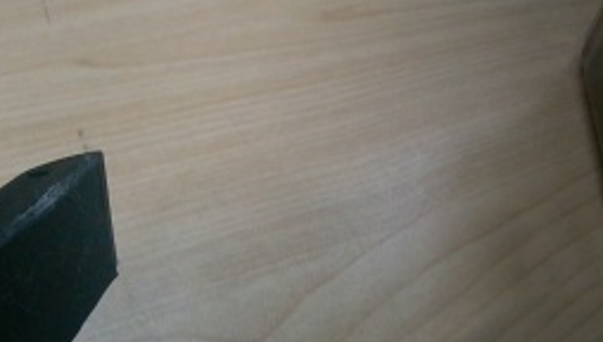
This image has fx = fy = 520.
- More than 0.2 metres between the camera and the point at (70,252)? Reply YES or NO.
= NO
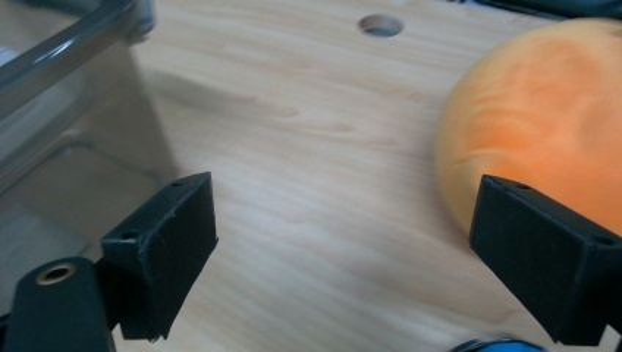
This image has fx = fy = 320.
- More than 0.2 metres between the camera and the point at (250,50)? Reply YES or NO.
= YES
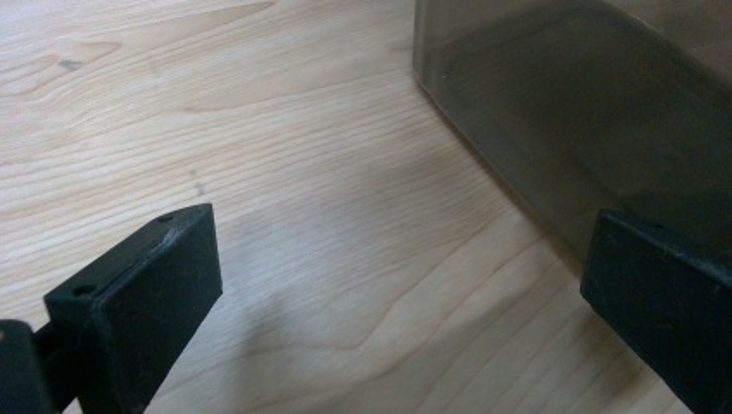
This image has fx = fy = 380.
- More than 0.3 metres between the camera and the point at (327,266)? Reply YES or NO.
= NO
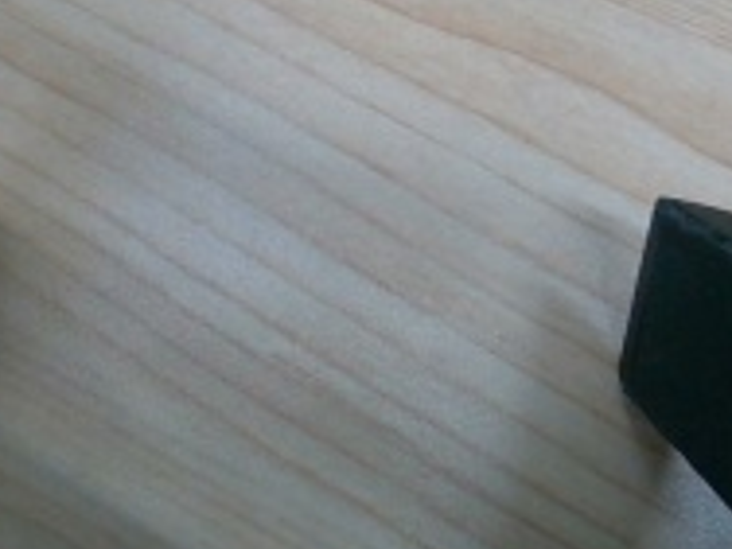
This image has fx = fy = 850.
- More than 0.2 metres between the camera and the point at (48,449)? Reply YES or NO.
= NO
